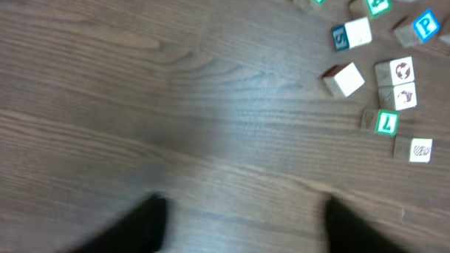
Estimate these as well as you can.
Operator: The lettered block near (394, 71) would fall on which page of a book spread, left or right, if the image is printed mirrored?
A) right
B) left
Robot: B
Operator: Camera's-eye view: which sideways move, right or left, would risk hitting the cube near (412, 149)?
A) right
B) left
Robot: A
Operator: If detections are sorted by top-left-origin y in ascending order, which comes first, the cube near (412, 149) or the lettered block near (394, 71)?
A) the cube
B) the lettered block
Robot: B
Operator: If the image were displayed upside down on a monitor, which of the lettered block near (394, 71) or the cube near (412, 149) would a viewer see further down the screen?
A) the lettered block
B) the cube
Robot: A
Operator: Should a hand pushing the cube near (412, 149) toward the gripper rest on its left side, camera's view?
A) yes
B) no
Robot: B
